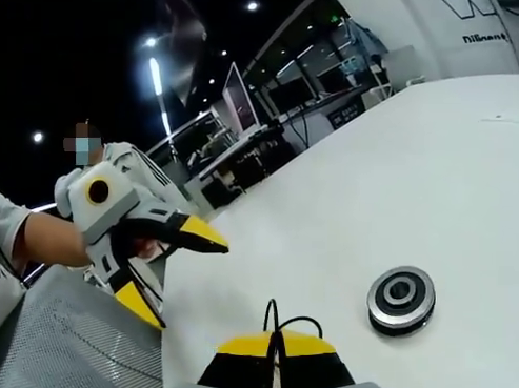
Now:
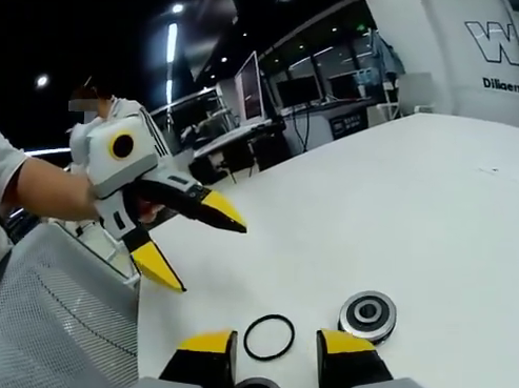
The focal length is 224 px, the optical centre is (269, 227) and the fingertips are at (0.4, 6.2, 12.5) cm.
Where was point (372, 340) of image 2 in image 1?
[410, 325]
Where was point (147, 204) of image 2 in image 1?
[141, 241]
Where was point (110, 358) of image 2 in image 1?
[137, 385]
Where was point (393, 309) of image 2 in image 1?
[429, 283]
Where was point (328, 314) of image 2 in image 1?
[356, 303]
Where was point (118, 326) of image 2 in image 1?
[143, 354]
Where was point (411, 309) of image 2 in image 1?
[447, 281]
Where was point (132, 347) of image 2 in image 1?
[158, 375]
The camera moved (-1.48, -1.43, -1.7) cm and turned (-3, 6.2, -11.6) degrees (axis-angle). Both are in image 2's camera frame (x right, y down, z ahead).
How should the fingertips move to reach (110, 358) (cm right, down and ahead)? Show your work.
In image 1: (137, 385)
Lens distortion: too large to triangulate
Depth ≈ 17.1 cm
Right of the camera ≈ -17.9 cm
Down from the camera ≈ 14.8 cm
From the fingertips = (right, down, depth) - fingertips = (-17.9, 14.8, 17.1) - (0.4, 6.2, 12.5) = (-18.3, 8.6, 4.6) cm
Between the fingers? no
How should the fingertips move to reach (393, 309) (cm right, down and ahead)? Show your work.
In image 1: (429, 283)
Lens distortion: large, but it has little effect on this depth
Without the rotation = (429, 283) rotated by (3, -6.2, 11.6) degrees = (381, 294)
Shift in y = 294 - 309 = -15 px
Pixels from centre = 294 - 227 = 67 px
Depth = (focal length × move down - pixels from centre × move ahead) / shift = (224 × (-1.43) - 67 × (-1.7)) / (-15) = (-320.32 - (-113.9)) / (-15) = -206.42 / (-15) = 13.8 cm
Right of the camera ≈ 9.1 cm
Down from the camera ≈ 6.0 cm
From the fingertips = (right, down, depth) - fingertips = (9.1, 6.0, 13.8) - (0.4, 6.2, 12.5) = (8.7, -0.2, 1.3) cm
Between the fingers? no
